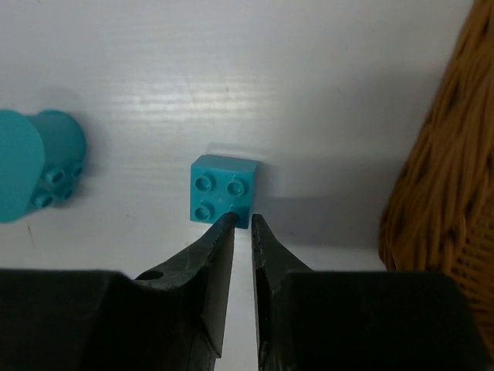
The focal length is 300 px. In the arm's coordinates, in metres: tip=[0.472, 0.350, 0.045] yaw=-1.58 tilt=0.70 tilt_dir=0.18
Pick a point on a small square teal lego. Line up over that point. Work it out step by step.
Small square teal lego: at (222, 194)
Where the gripper would land: (245, 217)
Error right in the image ~ -0.011 m
Error up in the image ~ 0.012 m
Image right, in the arm's axes = (cos(yaw), sin(yaw)) = (cos(-1.58), sin(-1.58)) = (-0.009, -1.000)
Image up, in the arm's axes = (-sin(yaw), cos(yaw)) = (1.000, -0.009)
Move = error right * image right + error up * image up = -0.011 * (-0.009, -1.000) + 0.012 * (1.000, -0.009) = (0.012, 0.011) m
Target = tip + move = (0.472, 0.350) + (0.012, 0.011) = (0.484, 0.361) m
Length of the move = sqrt(0.012**2 + 0.011**2) = 0.016 m
Lined up to begin with (within 0.02 m)? 0.016 < 0.02, so yes
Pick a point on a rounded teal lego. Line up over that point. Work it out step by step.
Rounded teal lego: at (38, 171)
Where the gripper would land: (245, 217)
Error right in the image ~ -0.097 m
Error up in the image ~ 0.025 m
Image right, in the arm's axes = (cos(yaw), sin(yaw)) = (cos(-1.58), sin(-1.58)) = (-0.009, -1.000)
Image up, in the arm's axes = (-sin(yaw), cos(yaw)) = (1.000, -0.009)
Move = error right * image right + error up * image up = -0.097 * (-0.009, -1.000) + 0.025 * (1.000, -0.009) = (0.026, 0.097) m
Target = tip + move = (0.472, 0.350) + (0.026, 0.097) = (0.498, 0.447) m
Length of the move = sqrt(0.026**2 + 0.097**2) = 0.100 m
Lined up to begin with (within 0.02 m)? 0.100 >= 0.02, so no
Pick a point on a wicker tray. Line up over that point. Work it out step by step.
Wicker tray: at (440, 178)
Where the gripper would land: (245, 217)
Error right in the image ~ 0.078 m
Error up in the image ~ 0.028 m
Image right, in the arm's axes = (cos(yaw), sin(yaw)) = (cos(-1.58), sin(-1.58)) = (-0.009, -1.000)
Image up, in the arm's axes = (-sin(yaw), cos(yaw)) = (1.000, -0.009)
Move = error right * image right + error up * image up = 0.078 * (-0.009, -1.000) + 0.028 * (1.000, -0.009) = (0.027, -0.078) m
Target = tip + move = (0.472, 0.350) + (0.027, -0.078) = (0.499, 0.272) m
Length of the move = sqrt(0.027**2 + (-0.078)**2) = 0.083 m
Lined up to begin with (within 0.02 m)? 0.083 >= 0.02, so no
